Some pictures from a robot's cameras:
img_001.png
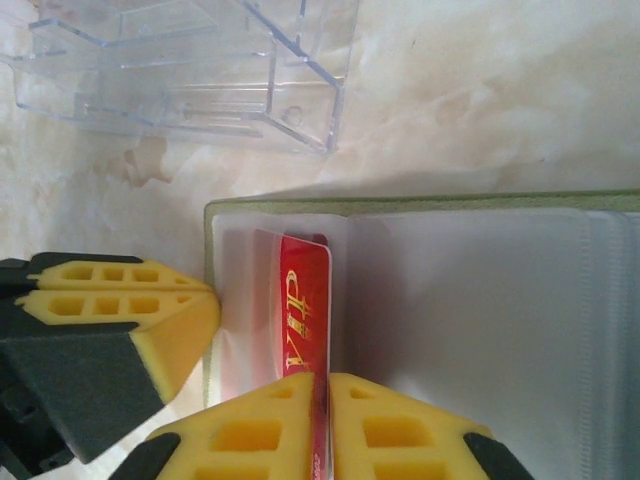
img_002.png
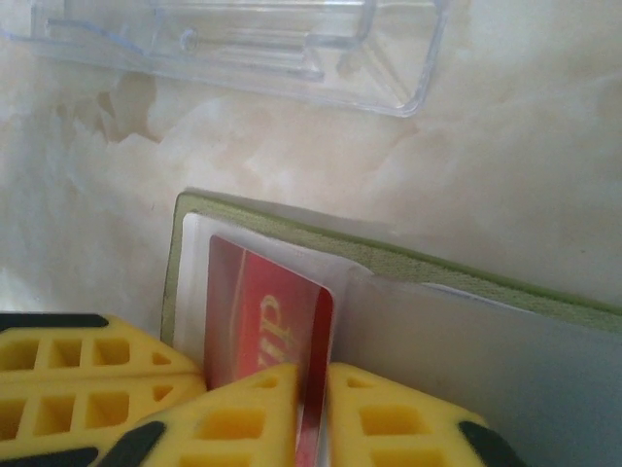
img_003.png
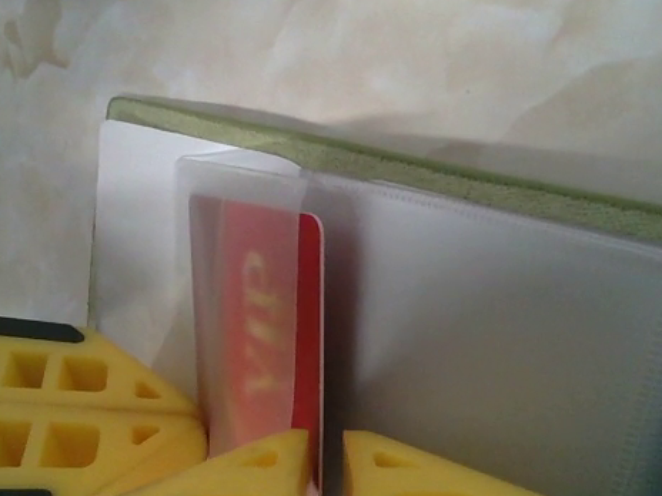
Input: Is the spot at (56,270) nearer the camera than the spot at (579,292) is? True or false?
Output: False.
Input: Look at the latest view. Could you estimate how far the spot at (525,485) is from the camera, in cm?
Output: 8.6
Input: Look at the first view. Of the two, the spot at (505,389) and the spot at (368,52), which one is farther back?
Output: spot at (368,52)
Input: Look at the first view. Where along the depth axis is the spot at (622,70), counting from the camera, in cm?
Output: 8.4
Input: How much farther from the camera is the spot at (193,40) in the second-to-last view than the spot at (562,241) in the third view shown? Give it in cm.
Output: 4.0
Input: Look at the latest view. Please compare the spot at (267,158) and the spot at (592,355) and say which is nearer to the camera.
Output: spot at (592,355)
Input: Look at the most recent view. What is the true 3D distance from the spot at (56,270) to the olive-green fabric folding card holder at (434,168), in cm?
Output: 14.1
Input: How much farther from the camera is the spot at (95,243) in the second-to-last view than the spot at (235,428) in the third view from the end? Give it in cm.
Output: 9.8
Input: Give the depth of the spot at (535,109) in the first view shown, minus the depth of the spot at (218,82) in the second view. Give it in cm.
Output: -2.6
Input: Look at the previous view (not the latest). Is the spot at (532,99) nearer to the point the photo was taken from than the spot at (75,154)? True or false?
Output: True.
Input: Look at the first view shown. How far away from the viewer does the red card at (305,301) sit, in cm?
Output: 10.0
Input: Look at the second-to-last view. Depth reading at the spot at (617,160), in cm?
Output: 6.8
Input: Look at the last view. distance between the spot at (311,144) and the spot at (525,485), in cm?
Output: 7.1
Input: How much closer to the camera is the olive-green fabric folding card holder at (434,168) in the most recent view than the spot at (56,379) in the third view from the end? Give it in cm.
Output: 2.3
